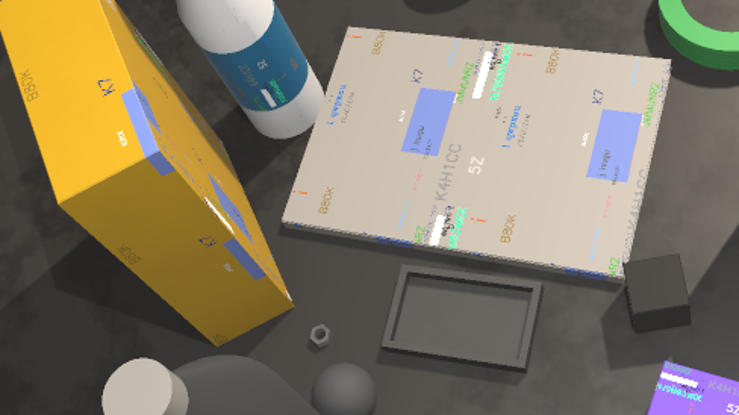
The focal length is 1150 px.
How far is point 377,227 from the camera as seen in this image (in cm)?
81.1

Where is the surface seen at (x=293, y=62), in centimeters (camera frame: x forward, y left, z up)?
(82.3, 5.4, 10.2)

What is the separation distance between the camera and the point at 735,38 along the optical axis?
78.8 centimetres

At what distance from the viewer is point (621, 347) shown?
0.736 m

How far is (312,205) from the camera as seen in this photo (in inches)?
32.80

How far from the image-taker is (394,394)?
763 mm

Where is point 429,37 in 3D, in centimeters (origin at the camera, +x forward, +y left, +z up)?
(87.2, -4.5, 12.8)

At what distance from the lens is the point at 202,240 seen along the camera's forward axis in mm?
700

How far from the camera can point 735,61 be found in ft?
2.607

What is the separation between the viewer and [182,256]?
70.6 cm

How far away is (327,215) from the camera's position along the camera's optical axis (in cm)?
82.6
